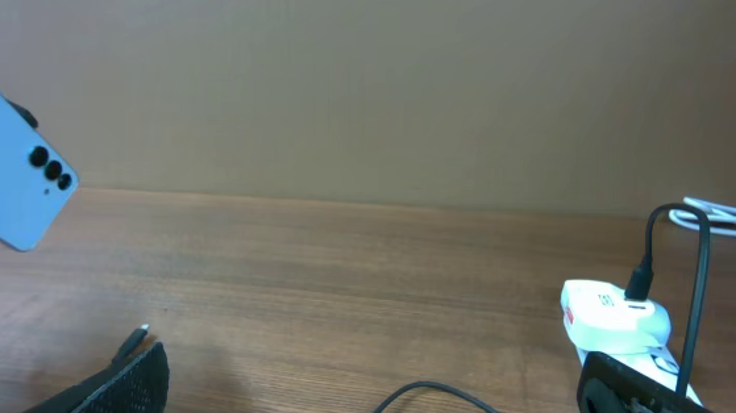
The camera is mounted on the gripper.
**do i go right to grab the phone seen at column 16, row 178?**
No

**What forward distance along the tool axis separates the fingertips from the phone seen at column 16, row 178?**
7.4in

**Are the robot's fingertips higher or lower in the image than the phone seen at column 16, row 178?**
Lower

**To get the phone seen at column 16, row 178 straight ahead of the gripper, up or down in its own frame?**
Down

